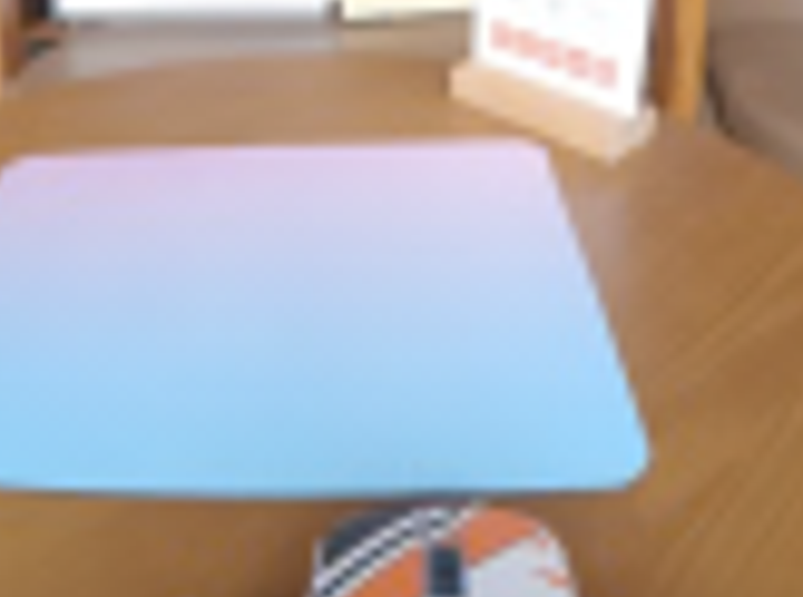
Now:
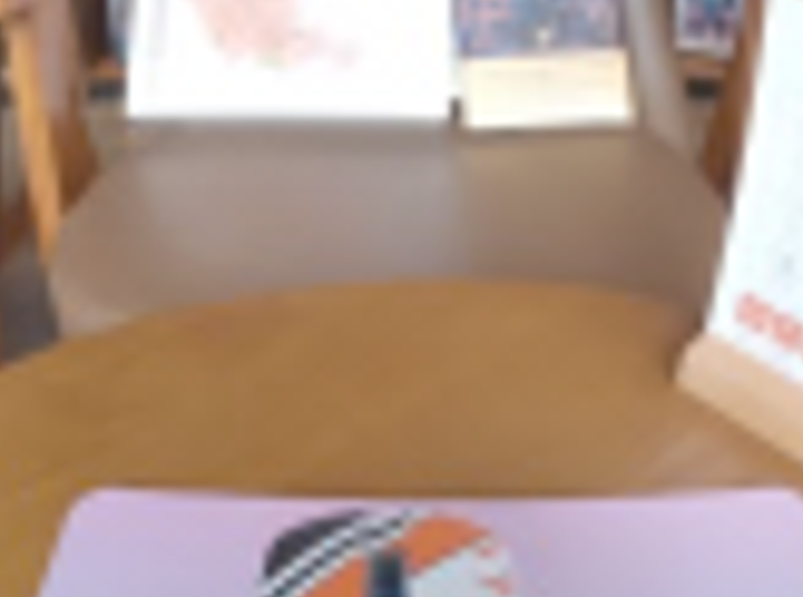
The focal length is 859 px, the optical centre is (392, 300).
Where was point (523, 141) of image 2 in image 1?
[391, 27]
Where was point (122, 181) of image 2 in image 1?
[55, 60]
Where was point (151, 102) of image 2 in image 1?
[82, 0]
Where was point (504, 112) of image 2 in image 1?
[374, 5]
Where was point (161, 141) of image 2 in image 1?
[89, 32]
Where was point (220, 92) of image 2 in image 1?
out of view
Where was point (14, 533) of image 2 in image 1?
out of view
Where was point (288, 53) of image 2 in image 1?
out of view
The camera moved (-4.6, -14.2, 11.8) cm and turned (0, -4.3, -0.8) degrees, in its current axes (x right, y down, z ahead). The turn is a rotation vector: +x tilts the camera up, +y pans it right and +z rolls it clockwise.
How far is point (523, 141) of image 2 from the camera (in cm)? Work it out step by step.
In image 1: (391, 27)
Lens distortion: too large to triangulate
Depth by eye ~ 71.3 cm
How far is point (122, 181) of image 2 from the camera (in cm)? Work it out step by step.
In image 1: (55, 60)
Lens distortion: too large to triangulate
Depth by eye ~ 67.7 cm
